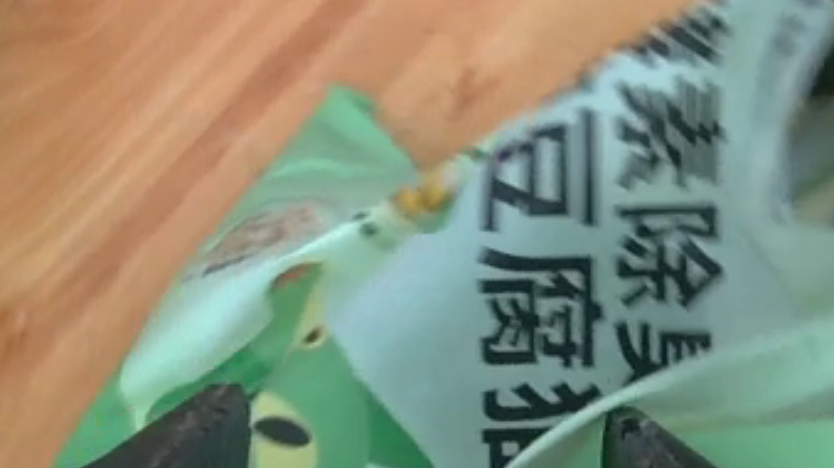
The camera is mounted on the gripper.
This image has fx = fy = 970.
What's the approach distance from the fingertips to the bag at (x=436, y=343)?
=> approximately 1.9in
